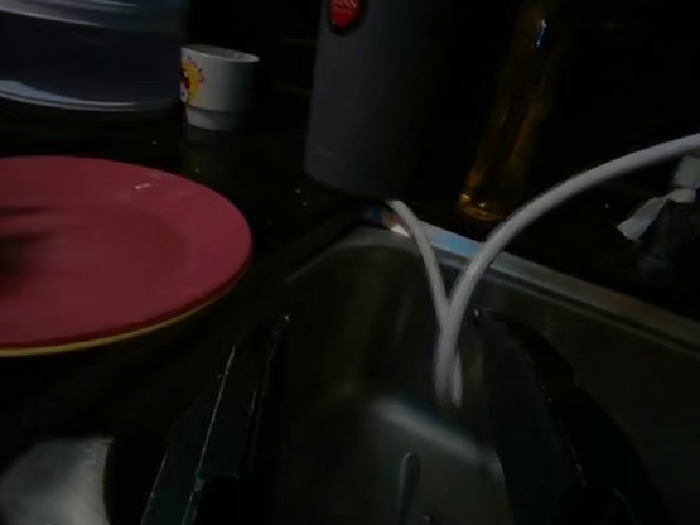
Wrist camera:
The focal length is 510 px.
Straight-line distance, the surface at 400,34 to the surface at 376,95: 0.052 metres.
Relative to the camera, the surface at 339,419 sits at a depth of 0.508 metres.
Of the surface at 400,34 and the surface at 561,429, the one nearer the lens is the surface at 561,429.
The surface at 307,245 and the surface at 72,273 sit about 0.188 metres from each other.
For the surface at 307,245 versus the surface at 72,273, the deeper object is the surface at 307,245.
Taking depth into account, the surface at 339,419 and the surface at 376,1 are 0.381 metres apart.
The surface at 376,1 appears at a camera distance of 0.397 metres.
